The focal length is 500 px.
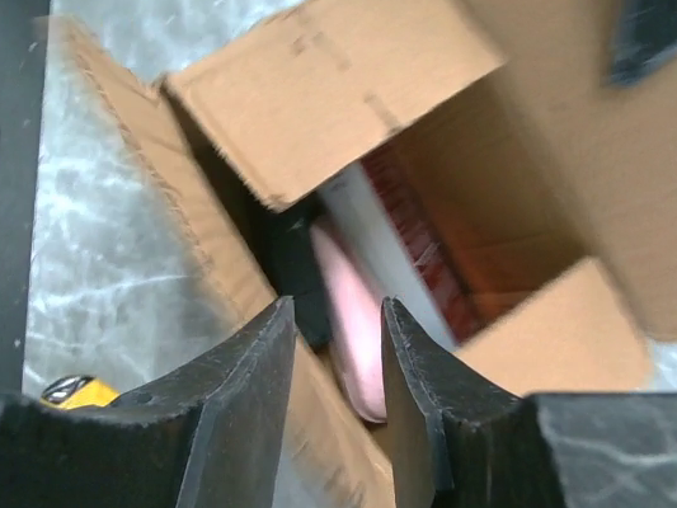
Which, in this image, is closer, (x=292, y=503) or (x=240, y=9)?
(x=292, y=503)

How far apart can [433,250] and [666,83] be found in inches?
7.76

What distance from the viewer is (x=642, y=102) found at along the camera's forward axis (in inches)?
8.48

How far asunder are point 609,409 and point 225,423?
0.060 metres

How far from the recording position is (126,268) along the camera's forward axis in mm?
345

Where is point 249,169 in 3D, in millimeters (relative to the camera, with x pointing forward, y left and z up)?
(192, 34, 32)

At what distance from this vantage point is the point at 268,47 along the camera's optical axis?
21.0 cm

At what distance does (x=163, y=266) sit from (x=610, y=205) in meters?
0.284

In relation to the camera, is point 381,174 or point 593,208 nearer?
point 593,208

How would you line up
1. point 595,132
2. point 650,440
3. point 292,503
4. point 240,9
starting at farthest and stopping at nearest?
point 240,9 > point 292,503 > point 595,132 > point 650,440

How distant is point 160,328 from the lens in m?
0.347

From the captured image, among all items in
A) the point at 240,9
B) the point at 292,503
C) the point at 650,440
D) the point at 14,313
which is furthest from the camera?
the point at 240,9

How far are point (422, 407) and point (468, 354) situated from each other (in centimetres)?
16.6

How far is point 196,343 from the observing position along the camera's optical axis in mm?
355

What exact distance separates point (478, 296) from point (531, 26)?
0.687 feet

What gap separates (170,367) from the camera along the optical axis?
346 millimetres

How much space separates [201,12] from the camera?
40.1cm

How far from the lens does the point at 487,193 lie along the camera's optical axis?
1.013 ft

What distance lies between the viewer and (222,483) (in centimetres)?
7.8

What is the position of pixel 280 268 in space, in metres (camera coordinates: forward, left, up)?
(0.347, 0.040, -0.010)

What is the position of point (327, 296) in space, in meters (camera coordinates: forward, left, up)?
(0.349, 0.008, -0.030)

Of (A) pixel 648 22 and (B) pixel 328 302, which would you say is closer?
(A) pixel 648 22

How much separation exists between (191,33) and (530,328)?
13.19 inches
